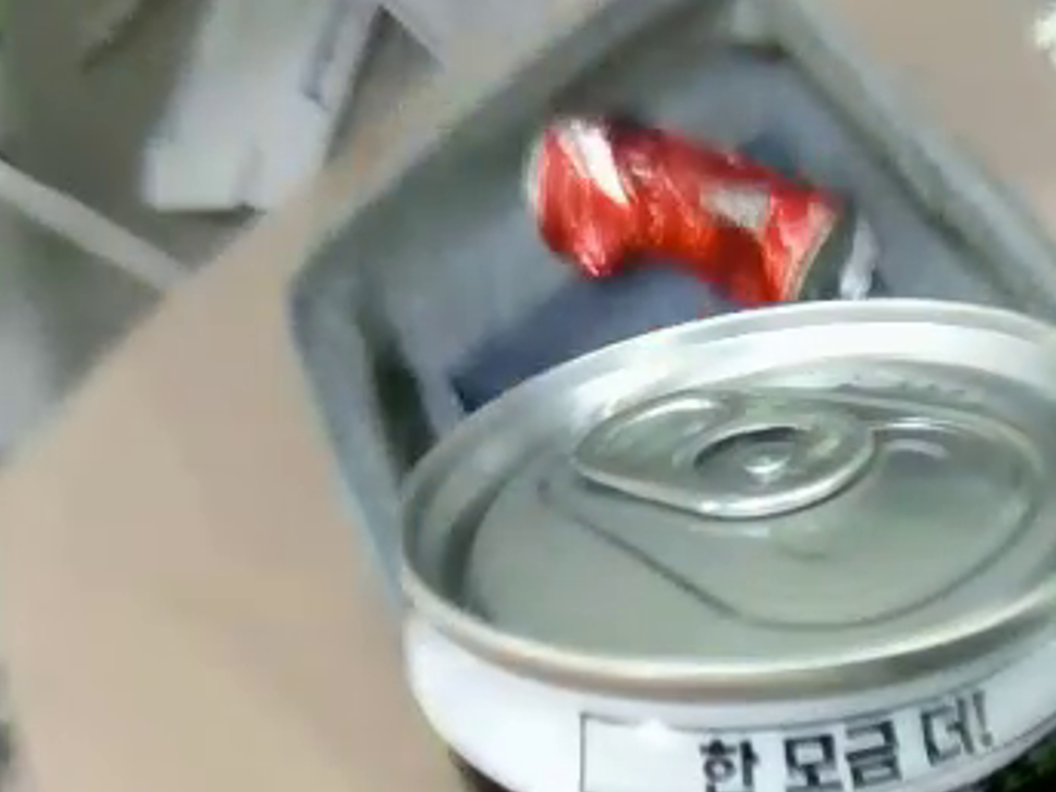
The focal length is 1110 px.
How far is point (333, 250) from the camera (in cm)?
41.4
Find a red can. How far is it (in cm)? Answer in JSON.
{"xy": [618, 191], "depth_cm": 39.8}
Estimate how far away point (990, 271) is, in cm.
36.9
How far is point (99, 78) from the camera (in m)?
2.119
